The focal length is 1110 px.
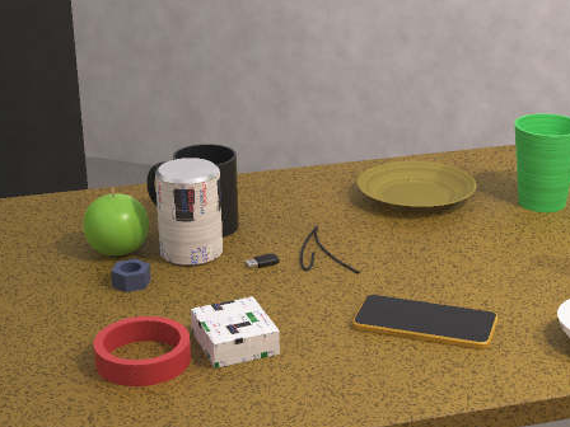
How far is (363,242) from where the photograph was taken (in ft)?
4.433

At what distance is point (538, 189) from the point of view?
1.410 metres

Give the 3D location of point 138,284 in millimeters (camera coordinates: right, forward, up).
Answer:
(-163, 1241, -79)

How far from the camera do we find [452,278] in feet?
4.134

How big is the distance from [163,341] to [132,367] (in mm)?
85

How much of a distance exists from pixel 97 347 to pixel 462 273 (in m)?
0.432

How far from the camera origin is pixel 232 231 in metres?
1.376

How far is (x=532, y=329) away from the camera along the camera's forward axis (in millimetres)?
1154

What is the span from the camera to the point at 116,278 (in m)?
1.243

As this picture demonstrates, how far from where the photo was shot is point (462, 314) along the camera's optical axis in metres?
1.168

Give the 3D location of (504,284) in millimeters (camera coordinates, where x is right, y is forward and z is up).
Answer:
(247, 1247, -79)

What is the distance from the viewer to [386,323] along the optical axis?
3.784 ft

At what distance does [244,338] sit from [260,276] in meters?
0.187

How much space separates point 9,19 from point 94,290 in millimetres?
1502

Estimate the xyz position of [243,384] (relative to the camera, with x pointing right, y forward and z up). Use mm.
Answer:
(-40, 1067, -164)

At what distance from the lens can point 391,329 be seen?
1.143m
